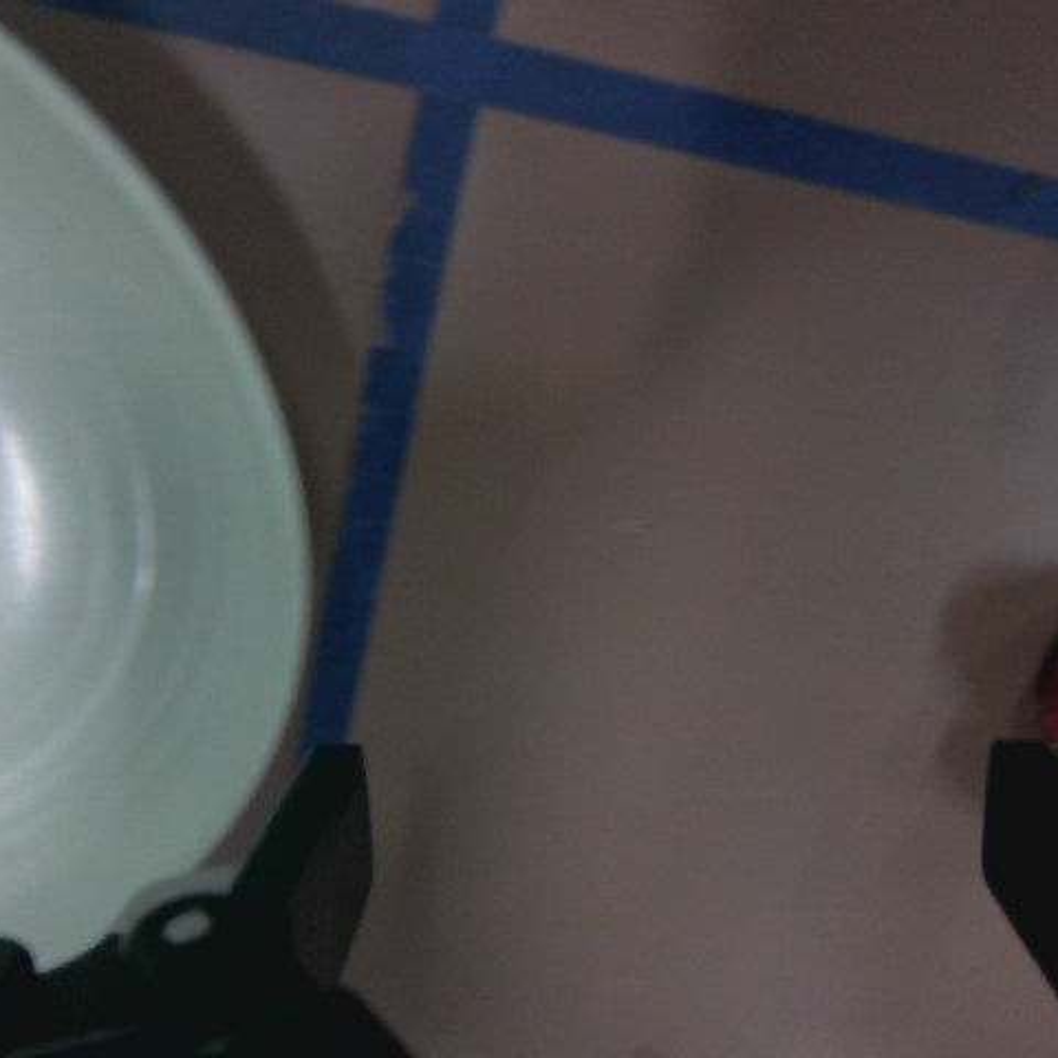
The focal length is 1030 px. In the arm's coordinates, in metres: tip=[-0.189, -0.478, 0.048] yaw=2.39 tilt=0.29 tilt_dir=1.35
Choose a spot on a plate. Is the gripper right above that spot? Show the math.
Plate: at (93, 541)
Where the gripper would land: (623, 608)
Error right in the picture ≈ -0.092 m
Error up in the picture ≈ 0.028 m
Picture right, in the arm's axes = (cos(yaw), sin(yaw)) = (cos(2.39), sin(2.39)) = (-0.731, 0.683)
Picture up, in the arm's axes = (-sin(yaw), cos(yaw)) = (-0.683, -0.731)
Move = error right × picture right + error up × picture up = -0.092 × (-0.731, 0.683) + 0.028 × (-0.683, -0.731) = (0.048, -0.083) m
Goal = tip + move = (-0.189, -0.478) + (0.048, -0.083) = (-0.141, -0.561) m
Distance to move = √(0.048² + (-0.083)²) = 0.096 m
Lined up (within 0.02 m)? 0.096 ≥ 0.02, so no
